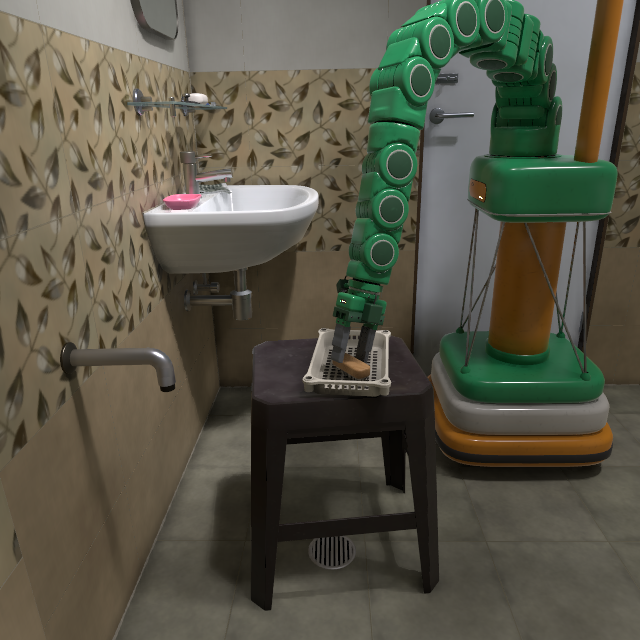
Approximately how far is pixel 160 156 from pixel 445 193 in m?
0.948

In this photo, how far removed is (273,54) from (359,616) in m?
1.556

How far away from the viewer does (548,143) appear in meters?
1.307

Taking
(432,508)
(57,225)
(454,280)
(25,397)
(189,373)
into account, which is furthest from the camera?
(454,280)

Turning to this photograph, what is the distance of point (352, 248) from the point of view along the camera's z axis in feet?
3.407

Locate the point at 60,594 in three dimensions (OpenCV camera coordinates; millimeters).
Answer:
(-423, 448, 858)

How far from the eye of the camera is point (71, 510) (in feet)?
2.941

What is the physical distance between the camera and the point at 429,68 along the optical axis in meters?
0.957

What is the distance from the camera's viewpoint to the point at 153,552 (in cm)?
127.1

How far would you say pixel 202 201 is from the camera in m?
1.434

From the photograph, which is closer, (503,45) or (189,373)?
(503,45)

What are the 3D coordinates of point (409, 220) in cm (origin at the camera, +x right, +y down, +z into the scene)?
(30.7, -34.2, 180.7)

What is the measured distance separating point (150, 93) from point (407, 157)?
2.365ft

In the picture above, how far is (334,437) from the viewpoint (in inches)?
54.92

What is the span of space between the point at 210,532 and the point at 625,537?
1.025 meters

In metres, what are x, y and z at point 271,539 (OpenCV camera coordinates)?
(-0.098, 0.443, 1.063)

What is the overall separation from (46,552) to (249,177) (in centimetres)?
128.2

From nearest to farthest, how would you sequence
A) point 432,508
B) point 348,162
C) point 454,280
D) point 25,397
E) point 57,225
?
point 25,397 < point 57,225 < point 432,508 < point 348,162 < point 454,280

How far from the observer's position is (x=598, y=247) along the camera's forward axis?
183.5cm

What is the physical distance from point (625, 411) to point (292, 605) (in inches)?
53.48

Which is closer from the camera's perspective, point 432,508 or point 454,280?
point 432,508

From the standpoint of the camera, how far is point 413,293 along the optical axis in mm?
1901

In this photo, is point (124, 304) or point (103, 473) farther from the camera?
point (124, 304)
